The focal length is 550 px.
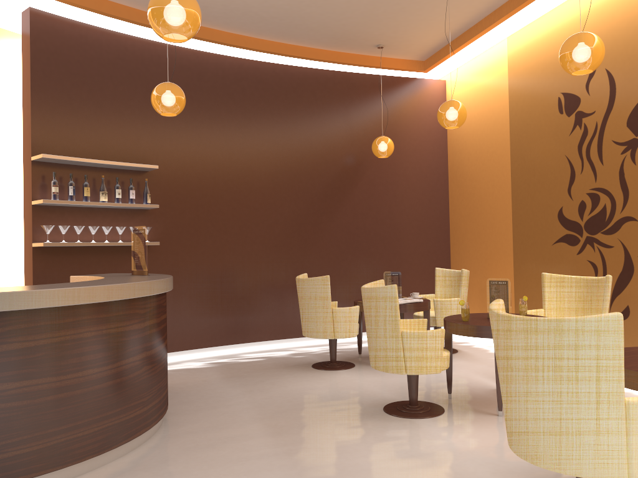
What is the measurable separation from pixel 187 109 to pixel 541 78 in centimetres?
417

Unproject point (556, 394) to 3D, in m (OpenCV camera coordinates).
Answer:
(0.96, 0.63, 2.23)

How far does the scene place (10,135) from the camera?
613 centimetres

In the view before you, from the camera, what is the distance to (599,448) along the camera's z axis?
85.3 inches

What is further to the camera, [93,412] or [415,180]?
[415,180]

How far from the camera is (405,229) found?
8.07m

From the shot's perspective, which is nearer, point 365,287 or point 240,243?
point 365,287

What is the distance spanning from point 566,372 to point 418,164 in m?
6.20

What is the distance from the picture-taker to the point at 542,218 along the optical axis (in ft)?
20.6

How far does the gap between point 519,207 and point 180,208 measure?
410cm

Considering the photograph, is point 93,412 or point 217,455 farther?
point 217,455

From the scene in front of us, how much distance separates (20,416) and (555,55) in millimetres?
5985

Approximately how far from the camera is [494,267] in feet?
23.6

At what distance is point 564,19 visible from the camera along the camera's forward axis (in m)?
5.90

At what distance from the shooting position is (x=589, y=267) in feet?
18.4

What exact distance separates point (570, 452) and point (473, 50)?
20.3ft

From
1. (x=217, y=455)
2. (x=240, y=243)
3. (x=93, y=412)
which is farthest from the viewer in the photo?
(x=240, y=243)

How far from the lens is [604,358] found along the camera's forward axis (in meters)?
2.13

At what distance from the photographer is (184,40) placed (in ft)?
10.6

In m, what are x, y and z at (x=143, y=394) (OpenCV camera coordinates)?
(-1.17, 1.04, 3.68)

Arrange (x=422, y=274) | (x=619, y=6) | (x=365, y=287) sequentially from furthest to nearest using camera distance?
(x=422, y=274), (x=619, y=6), (x=365, y=287)

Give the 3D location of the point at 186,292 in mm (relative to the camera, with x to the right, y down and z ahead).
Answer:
(-1604, 653, 6694)

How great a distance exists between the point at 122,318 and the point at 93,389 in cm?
45
